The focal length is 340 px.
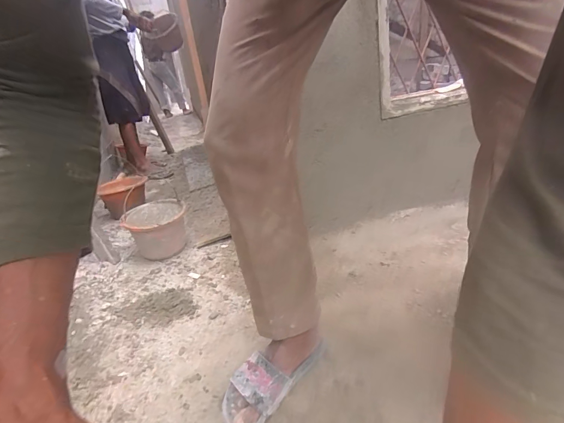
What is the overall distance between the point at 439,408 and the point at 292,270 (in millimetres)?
374

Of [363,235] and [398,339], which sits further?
[363,235]

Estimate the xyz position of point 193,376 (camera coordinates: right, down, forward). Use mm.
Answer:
(-192, 357, 755)

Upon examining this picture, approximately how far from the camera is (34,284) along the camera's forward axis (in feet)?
0.736

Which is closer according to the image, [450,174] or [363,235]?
[363,235]

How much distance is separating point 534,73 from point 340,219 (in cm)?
92.6

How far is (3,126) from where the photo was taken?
0.243 meters

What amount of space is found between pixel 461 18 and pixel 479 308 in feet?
1.244

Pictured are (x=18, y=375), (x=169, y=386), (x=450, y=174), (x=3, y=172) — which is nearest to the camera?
(x=18, y=375)

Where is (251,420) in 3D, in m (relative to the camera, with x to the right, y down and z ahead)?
(-0.055, 0.373, 0.625)

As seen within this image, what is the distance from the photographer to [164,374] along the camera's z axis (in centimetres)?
76.9

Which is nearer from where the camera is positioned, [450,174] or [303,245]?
[303,245]

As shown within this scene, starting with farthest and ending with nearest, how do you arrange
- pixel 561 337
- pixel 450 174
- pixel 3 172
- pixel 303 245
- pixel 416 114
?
pixel 450 174, pixel 416 114, pixel 303 245, pixel 3 172, pixel 561 337

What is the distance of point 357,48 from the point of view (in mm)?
1059

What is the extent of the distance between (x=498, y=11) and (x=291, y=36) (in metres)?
0.257

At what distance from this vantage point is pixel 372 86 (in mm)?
1113

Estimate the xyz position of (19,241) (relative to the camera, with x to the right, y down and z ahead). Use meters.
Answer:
(-0.179, 0.020, 0.233)

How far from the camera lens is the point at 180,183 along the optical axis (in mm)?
2201

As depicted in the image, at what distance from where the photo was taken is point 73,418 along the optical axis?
0.211 metres

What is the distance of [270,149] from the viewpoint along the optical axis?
0.522 metres

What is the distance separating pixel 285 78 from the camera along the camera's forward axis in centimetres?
49.8

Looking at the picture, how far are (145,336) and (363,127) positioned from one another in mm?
932

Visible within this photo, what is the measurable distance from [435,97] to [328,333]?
0.933 metres
